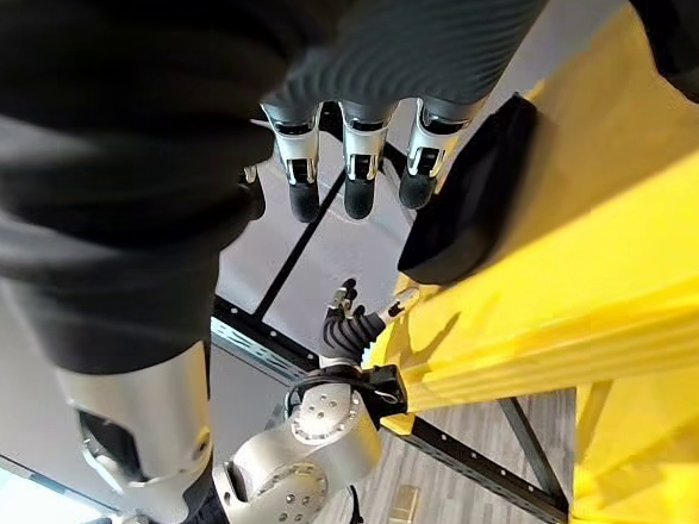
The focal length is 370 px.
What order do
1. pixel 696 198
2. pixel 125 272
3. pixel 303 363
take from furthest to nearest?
pixel 303 363, pixel 696 198, pixel 125 272

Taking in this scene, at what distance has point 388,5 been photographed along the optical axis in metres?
0.07

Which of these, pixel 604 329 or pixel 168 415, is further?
pixel 604 329

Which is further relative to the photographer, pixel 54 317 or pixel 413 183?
pixel 413 183

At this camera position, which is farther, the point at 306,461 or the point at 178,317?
the point at 306,461

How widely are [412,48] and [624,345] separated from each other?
250mm

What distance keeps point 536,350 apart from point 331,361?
0.613 feet

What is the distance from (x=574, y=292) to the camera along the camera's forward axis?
27.3 centimetres

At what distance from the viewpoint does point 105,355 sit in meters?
0.07

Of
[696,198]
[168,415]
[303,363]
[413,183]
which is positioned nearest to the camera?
[168,415]

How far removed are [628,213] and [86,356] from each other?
1.046 ft

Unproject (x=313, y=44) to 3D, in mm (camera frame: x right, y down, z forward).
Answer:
(-6, -35, 62)

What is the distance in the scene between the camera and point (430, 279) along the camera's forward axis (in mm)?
453

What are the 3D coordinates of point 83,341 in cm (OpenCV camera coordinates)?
(-4.6, 1.4, 6.4)

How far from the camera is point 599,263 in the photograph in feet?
0.88

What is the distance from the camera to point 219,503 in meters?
0.25

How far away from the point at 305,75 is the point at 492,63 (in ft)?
0.14

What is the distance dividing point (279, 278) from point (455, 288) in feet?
0.68

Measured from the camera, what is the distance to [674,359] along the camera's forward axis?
0.23 m

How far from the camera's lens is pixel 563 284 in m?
0.29

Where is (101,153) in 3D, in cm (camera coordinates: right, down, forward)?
(-3.1, -1.3, 4.7)

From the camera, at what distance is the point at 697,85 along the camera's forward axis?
21.0 centimetres

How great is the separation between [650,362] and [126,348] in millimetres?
298
